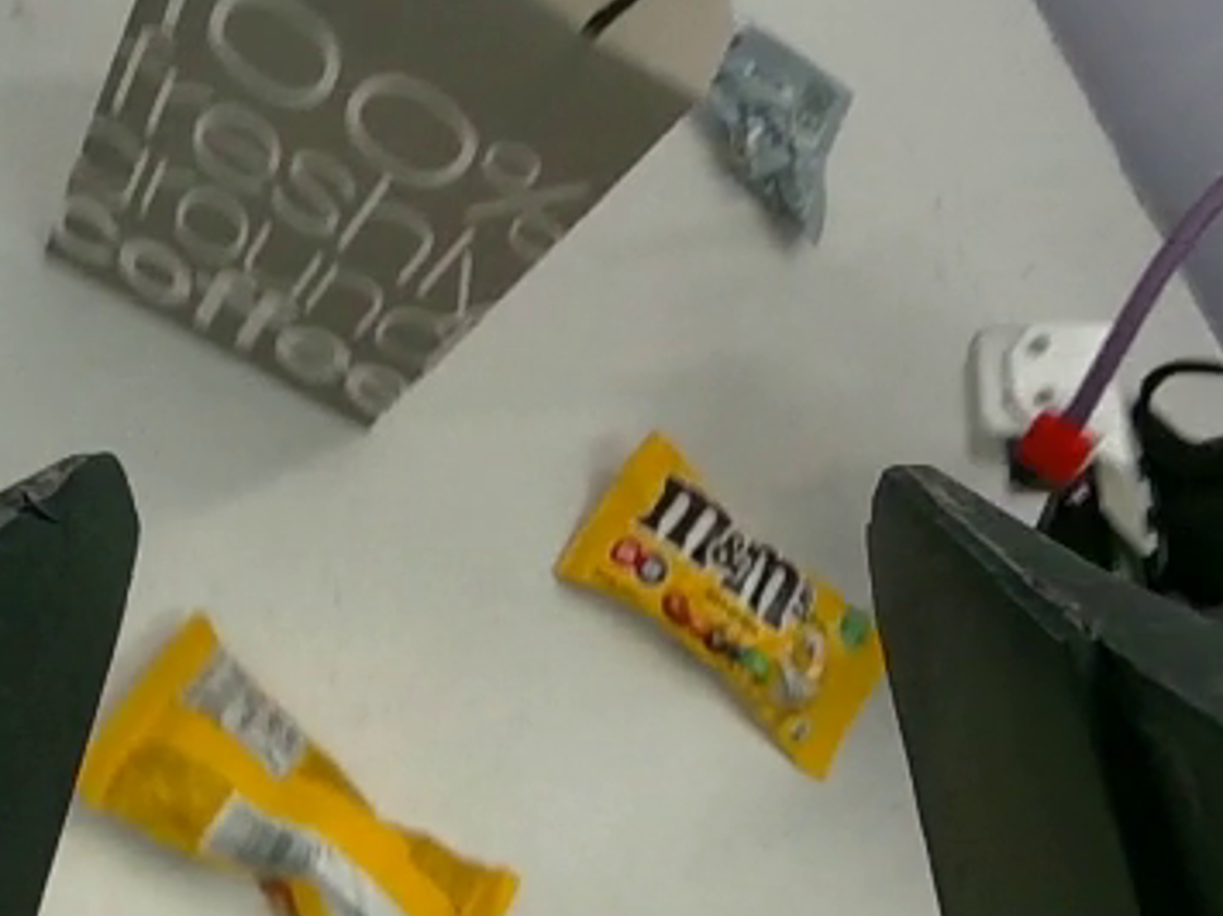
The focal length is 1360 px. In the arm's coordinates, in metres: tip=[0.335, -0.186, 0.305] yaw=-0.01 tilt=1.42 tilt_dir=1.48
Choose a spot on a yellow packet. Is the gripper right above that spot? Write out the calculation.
Yellow packet: at (204, 766)
Where the gripper would land: (8, 855)
Error right in the image ≈ 0.045 m
Error up in the image ≈ 0.024 m
Image right, in the arm's axes = (cos(yaw), sin(yaw)) = (cos(-0.01), sin(-0.01)) = (1.000, -0.010)
Image up, in the arm's axes = (-sin(yaw), cos(yaw)) = (0.010, 1.000)
Move = error right × image right + error up × image up = 0.045 × (1.000, -0.010) + 0.024 × (0.010, 1.000) = (0.045, 0.024) m
Goal = tip + move = (0.335, -0.186) + (0.045, 0.024) = (0.380, -0.162) m
Distance to move = √(0.045² + 0.024²) = 0.051 m
Lined up (within 0.02 m)? 0.051 ≥ 0.02, so no
